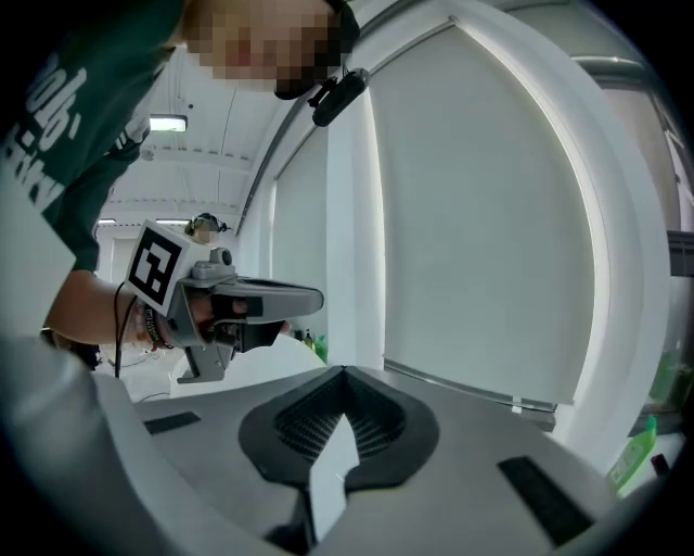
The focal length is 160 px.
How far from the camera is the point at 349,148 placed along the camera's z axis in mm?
652

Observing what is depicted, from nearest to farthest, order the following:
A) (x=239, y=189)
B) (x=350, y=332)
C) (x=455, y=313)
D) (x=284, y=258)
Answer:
1. (x=455, y=313)
2. (x=350, y=332)
3. (x=284, y=258)
4. (x=239, y=189)

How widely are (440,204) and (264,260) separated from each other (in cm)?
209.1

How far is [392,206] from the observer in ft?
2.272

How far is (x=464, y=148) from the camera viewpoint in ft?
1.384

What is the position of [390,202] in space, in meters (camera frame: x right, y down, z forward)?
(0.199, -0.357, 0.694)

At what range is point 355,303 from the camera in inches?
25.67

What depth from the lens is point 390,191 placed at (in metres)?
0.690

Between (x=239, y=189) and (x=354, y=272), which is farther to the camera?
(x=239, y=189)

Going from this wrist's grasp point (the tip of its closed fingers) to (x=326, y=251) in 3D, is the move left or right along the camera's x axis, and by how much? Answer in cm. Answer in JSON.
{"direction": "left", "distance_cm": 9.3}

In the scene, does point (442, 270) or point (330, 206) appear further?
point (330, 206)

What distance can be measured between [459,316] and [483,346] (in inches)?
5.11

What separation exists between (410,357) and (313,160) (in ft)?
5.345

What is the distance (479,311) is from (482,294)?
0.053m

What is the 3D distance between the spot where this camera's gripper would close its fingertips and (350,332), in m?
0.590

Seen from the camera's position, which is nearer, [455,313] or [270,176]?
[455,313]

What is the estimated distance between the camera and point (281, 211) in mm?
1784

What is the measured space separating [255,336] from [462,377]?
0.652 meters

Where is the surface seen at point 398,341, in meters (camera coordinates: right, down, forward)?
(0.227, 0.271, 0.685)

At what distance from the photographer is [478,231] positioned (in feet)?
1.433

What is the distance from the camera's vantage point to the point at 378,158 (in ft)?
2.358

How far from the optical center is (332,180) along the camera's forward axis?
75.0cm

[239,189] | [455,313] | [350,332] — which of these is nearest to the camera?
[455,313]

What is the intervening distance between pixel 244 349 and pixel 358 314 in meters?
0.515

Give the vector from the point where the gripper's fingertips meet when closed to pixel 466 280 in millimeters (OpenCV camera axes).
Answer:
(406, -53, 369)

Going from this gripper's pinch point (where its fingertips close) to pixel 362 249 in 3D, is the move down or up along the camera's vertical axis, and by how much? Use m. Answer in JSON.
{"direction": "up", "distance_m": 0.183}

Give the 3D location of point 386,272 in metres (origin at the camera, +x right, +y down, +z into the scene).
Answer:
(0.178, -0.039, 0.731)
